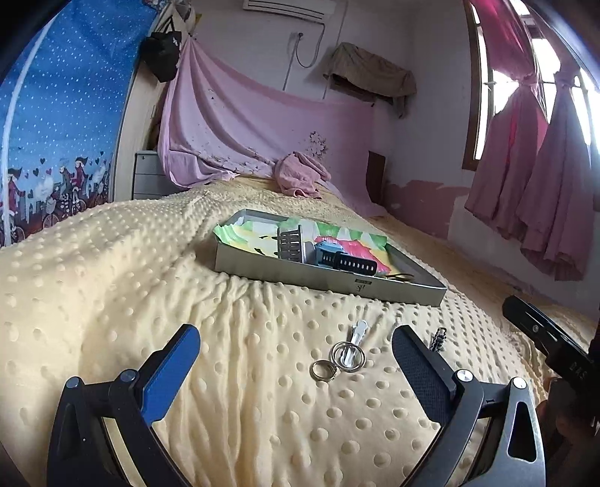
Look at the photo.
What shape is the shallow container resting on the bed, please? It is rectangular, with low raised sides.
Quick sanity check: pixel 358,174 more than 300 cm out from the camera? No
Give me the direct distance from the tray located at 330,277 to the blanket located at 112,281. The estimated distance from the blanket located at 112,281 to the tray located at 330,277 is 23.5 cm.
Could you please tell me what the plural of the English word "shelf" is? Shelves
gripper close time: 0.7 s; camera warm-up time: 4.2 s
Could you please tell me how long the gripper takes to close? The gripper close time is 0.7 s.
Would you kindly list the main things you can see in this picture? I can see a bed with a cream dimpled cover, a shallow tray with small items in it, rings and clips, pink curtains, a window, an air conditioner and gripper jaws.
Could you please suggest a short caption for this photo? A gripper over a bed with a tray
